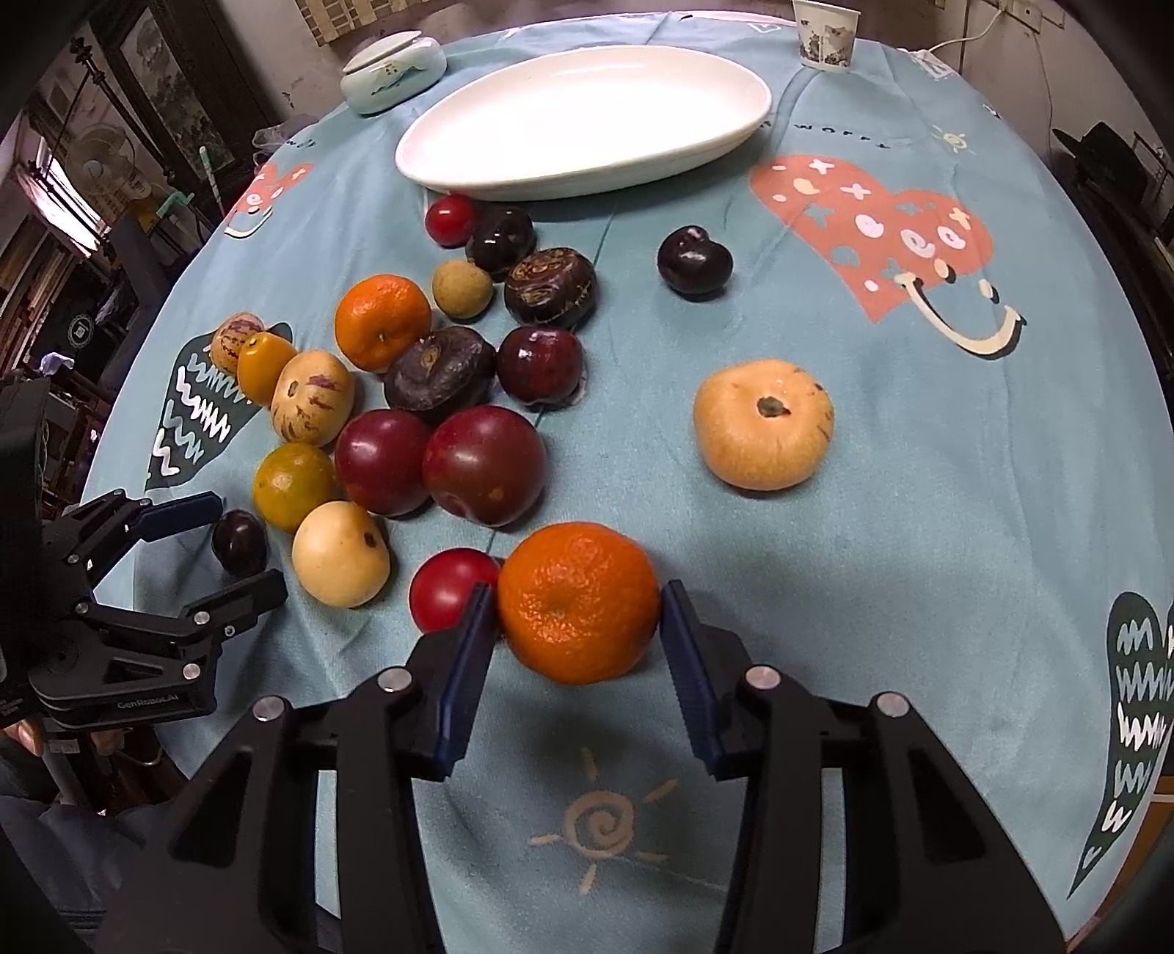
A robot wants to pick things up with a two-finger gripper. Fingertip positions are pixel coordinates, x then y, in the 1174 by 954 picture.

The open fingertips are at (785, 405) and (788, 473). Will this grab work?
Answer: No

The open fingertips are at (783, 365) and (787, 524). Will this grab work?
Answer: Yes

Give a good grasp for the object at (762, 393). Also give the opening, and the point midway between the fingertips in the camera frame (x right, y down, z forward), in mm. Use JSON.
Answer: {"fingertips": [[666, 398], [845, 476]], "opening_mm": 68, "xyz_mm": [59, -15, 143]}

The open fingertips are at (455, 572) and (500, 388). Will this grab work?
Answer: Yes

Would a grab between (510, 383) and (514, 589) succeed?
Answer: Yes

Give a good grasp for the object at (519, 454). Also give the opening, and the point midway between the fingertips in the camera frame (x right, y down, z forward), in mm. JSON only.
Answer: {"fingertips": [[435, 541], [558, 414]], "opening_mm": 62, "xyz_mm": [-29, -1, 153]}

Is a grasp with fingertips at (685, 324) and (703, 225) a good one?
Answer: Yes

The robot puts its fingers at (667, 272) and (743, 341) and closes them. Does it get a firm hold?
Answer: No

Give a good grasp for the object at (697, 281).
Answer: [[632, 269], [755, 274]]

